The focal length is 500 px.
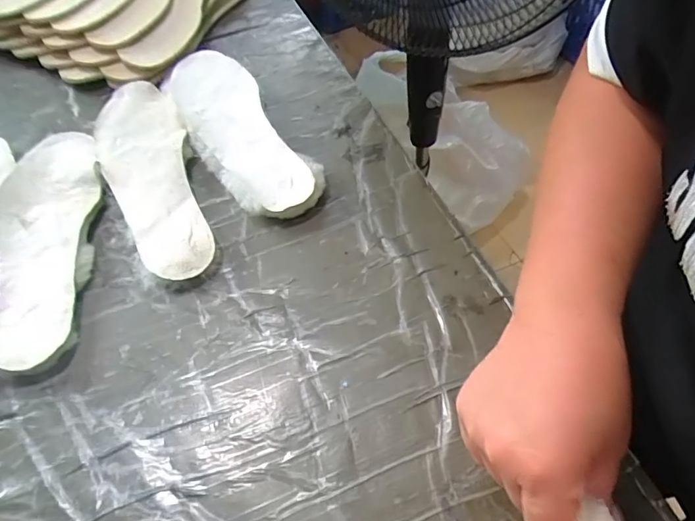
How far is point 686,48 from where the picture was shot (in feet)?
0.742

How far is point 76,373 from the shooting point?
406mm

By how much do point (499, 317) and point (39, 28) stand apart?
60.9cm

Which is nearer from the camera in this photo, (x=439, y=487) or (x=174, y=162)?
(x=439, y=487)

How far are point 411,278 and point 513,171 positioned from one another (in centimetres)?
109.8

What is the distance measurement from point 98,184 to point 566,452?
468 millimetres

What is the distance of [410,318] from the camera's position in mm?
419

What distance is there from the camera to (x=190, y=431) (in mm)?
379

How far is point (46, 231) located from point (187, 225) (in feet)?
0.436

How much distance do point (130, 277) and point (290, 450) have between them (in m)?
0.213

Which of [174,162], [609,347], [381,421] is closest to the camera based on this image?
[609,347]

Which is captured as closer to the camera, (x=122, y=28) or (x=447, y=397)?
(x=447, y=397)

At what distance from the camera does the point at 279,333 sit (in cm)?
42.1

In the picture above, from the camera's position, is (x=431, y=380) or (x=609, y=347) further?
(x=431, y=380)

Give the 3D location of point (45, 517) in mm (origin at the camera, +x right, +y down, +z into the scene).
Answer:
(-209, 178, 346)

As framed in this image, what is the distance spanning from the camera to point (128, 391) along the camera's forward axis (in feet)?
1.299

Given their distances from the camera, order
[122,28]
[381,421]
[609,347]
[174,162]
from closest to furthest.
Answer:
[609,347], [381,421], [174,162], [122,28]

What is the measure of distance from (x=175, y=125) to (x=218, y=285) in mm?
199

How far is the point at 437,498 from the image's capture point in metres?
0.345

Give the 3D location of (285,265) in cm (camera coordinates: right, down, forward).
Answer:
(-5.7, 0.4, 45.5)

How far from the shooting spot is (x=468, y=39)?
2.148 ft

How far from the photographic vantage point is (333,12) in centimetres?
68.6

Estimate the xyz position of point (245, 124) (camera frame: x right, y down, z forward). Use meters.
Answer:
(-0.109, -0.146, 0.536)
